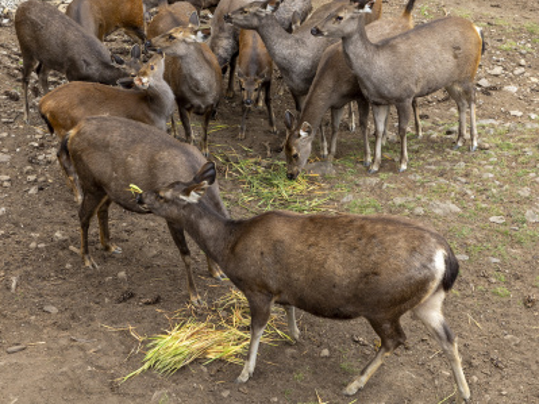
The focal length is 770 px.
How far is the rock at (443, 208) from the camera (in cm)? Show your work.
Edge pixels: (430, 208), (460, 208)
Real size ≈ 33.0 cm
Size in pixels = 460 - 430 = 30 px
Distance = focal length * real size / size in pixels = 770 * 33.0 / 30 = 847.0 cm
